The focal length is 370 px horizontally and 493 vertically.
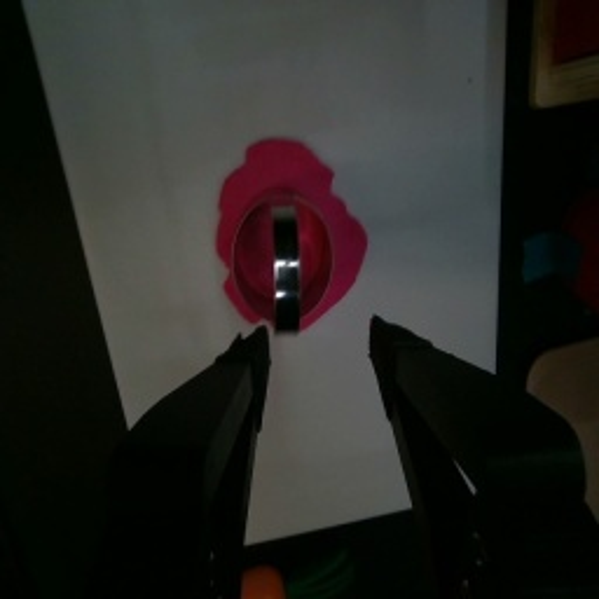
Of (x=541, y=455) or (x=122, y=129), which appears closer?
(x=541, y=455)

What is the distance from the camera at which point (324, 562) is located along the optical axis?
1.061 ft

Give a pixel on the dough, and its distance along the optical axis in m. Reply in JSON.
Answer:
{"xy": [317, 223], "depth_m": 0.251}

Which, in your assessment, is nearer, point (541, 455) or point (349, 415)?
point (541, 455)

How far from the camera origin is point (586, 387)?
0.963 ft

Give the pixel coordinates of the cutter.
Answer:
[277, 263]

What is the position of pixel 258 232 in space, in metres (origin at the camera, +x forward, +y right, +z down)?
(0.250, -0.028, -0.034)

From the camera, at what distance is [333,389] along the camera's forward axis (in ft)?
0.931

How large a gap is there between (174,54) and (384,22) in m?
0.131

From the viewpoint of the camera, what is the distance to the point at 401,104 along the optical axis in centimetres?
24.0

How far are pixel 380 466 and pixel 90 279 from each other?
0.246m

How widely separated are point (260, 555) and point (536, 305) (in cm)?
27.6

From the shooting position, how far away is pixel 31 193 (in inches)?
9.06

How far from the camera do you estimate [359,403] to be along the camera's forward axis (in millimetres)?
289

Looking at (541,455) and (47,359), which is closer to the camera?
(541,455)

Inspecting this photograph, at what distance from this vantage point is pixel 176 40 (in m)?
0.218

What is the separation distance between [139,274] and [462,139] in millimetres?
231

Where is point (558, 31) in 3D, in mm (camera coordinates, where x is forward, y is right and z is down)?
(233, 166, -129)

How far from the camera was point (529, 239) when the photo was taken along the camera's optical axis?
274 millimetres
